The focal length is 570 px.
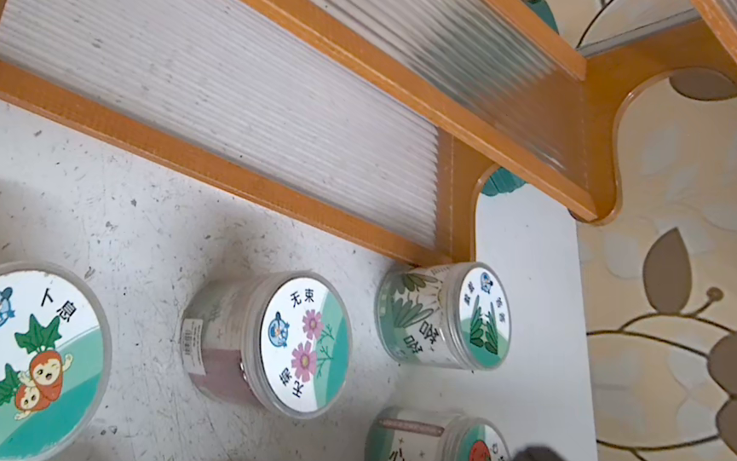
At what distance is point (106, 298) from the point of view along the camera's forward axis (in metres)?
0.35

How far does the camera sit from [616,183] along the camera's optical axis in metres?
0.54

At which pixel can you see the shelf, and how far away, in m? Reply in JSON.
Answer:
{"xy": [218, 67], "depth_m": 0.442}

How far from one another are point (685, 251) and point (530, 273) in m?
0.26

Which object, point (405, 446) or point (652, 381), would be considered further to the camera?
point (652, 381)

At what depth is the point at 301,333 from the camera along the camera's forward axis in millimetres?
366

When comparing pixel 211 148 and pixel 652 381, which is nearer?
pixel 211 148

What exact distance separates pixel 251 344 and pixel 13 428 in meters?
0.14

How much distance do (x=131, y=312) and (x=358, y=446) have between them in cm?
23.8

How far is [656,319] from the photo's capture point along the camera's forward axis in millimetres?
914

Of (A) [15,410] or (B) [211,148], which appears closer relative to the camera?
(A) [15,410]

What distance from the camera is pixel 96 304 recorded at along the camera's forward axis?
0.26 m

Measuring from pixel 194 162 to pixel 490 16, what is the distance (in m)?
0.26

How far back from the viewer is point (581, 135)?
0.57 metres

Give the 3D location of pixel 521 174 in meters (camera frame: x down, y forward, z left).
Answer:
(-0.043, 0.464, -0.108)

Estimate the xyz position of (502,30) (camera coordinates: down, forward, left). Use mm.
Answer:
(-152, 478, -102)

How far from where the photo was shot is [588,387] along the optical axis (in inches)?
33.64

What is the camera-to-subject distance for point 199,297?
396 mm
